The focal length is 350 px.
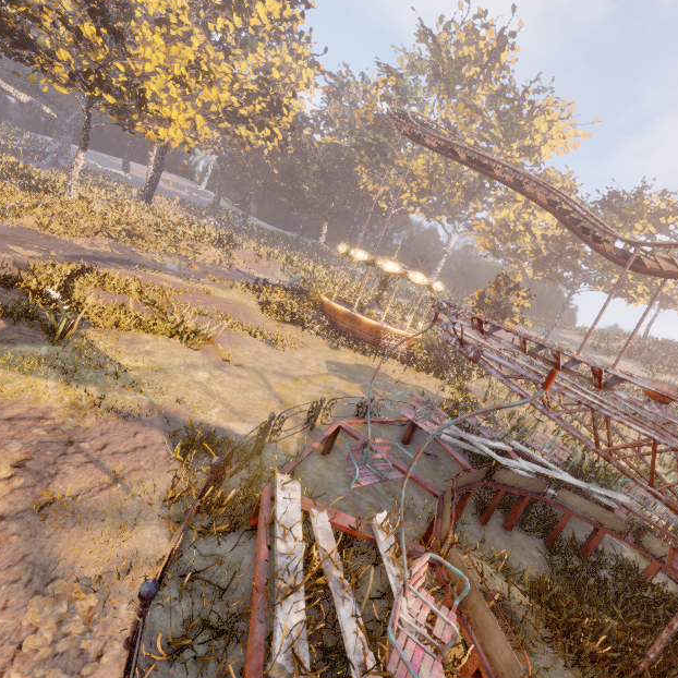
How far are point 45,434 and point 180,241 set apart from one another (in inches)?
1198

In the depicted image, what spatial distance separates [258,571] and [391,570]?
5.62 ft

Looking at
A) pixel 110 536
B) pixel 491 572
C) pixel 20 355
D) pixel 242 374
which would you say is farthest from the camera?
pixel 242 374

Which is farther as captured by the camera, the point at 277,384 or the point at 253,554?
the point at 277,384

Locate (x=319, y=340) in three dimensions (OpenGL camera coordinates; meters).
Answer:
(-1.00, -0.08, -17.77)

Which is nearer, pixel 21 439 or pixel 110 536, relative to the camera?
pixel 110 536

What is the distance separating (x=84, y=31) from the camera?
19.0 meters

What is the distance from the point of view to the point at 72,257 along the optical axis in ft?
55.0

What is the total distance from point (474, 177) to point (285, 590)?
210 feet

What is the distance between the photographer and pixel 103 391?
6941 millimetres

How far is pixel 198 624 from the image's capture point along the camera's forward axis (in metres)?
3.69

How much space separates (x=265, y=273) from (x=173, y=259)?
1224 cm

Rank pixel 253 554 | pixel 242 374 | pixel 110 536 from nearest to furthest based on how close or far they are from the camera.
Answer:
pixel 110 536, pixel 253 554, pixel 242 374

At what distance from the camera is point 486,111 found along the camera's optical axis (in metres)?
46.6

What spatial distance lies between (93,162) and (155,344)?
86.9m

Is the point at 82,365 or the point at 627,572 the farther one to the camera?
the point at 627,572

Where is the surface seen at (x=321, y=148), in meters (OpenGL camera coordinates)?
(-3.25, 33.52, -61.44)

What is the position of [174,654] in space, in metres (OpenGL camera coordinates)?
(-1.59, -3.05, -3.37)

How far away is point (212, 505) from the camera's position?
16.5ft

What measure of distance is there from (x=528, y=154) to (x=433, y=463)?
54.6 m

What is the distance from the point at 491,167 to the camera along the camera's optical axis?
2395 centimetres

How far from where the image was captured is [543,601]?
587cm

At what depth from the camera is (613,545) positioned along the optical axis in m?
9.11
